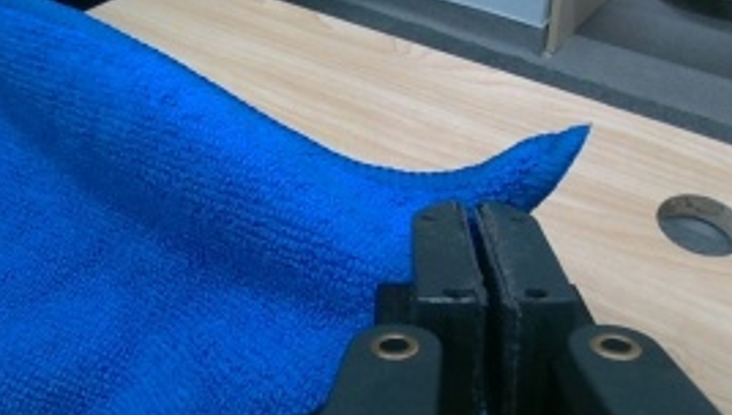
Operator: depth from camera for the spot at pixel [555, 227]
Use m.
Robot: Around 0.334 m
Operator: How much distance separates the camera from the spot at pixel [711, 20]? Use m.
Robot: Around 1.613 m
Operator: the depth at the spot at pixel [408, 53]? Use m.
Robot: Around 0.483 m
